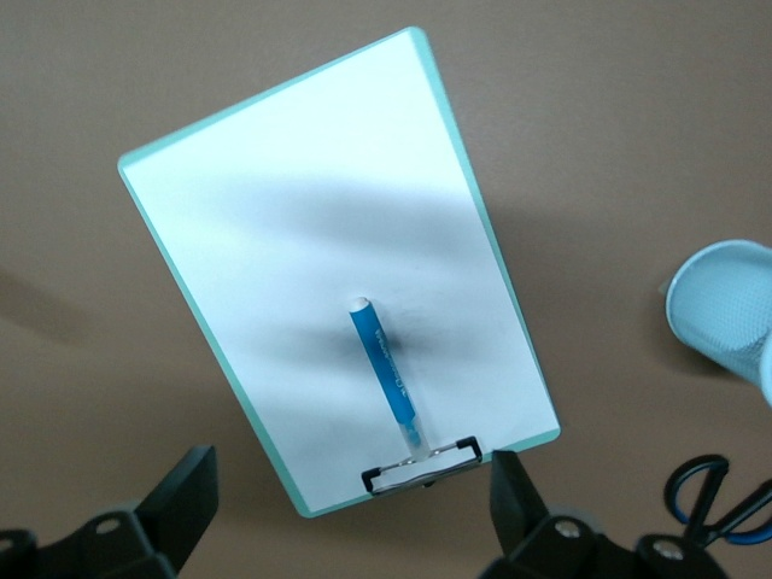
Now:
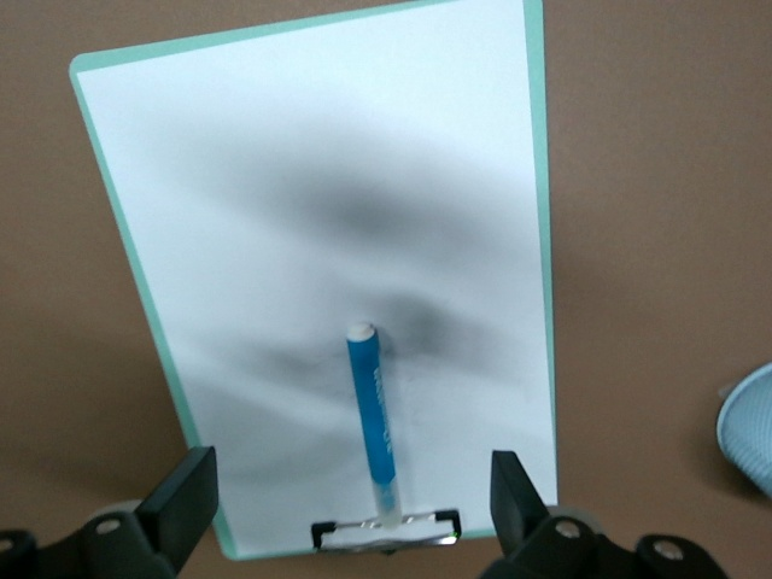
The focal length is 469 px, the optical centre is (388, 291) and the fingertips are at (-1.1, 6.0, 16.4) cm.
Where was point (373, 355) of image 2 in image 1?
[372, 320]
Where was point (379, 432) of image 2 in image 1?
[392, 380]
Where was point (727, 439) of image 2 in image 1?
[679, 328]
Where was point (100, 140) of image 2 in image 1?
[147, 211]
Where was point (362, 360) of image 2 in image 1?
[364, 325]
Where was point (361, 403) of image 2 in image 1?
[372, 360]
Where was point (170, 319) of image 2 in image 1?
[219, 329]
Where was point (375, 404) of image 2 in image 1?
[383, 358]
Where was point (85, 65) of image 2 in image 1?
[127, 162]
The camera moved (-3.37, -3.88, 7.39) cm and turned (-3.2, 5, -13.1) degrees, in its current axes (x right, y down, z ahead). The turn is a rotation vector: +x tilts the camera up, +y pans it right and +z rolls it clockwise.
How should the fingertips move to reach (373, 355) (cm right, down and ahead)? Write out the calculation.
Match in image 1: (372, 320)
Lens distortion: small
Without the rotation = (372, 320) rotated by (3.2, -5, 13.1) degrees = (328, 285)
Disparity in y = 285 − 355 = -70 px
Pixels from centre = 285 − 291 = -6 px
Depth = (focal length × move down − pixels from centre × move ahead) / disparity = (469 × (-3.88) − (-6) × 7.39) / (-70) = (-1819.72 − (-44.34)) / (-70) = -1775.38 / (-70) = 25.4 cm
Right of the camera = (x − centre x) × depth / focal length = (373 − 388) × 25.4 / 469 = -0.8 cm
Down from the camera = (y − centre y) × depth / focal length = (355 − 291) × 25.4 / 469 = 3.5 cm
From the fingertips = (right, down, depth) − fingertips = (-0.8, 3.5, 25.4) − (-1.1, 6.0, 16.4) = (0.3, -2.5, 9.0) cm
Between the fingers? no
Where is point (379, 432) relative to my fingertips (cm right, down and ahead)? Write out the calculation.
Match in image 1: (392, 380)
Lens distortion: small
Without the rotation = (392, 380) rotated by (3.2, -5, 13.1) degrees = (334, 348)
Disparity in y = 348 − 432 = -84 px
Pixels from centre = 348 − 291 = 57 px
Depth = (focal length × move down − pixels from centre × move ahead) / disparity = (469 × (-3.88) − 57 × 7.39) / (-84) = (-1819.72 − 421.23) / (-84) = -2240.95 / (-84) = 26.7 cm
Right of the camera = (x − centre x) × depth / focal length = (379 − 388) × 26.7 / 469 = -0.5 cm
Down from the camera = (y − centre y) × depth / focal length = (432 − 291) × 26.7 / 469 = 8.0 cm
From the fingertips = (right, down, depth) − fingertips = (-0.5, 8.0, 26.7) − (-1.1, 6.0, 16.4) = (0.6, 2.0, 10.3) cm
Between the fingers? no
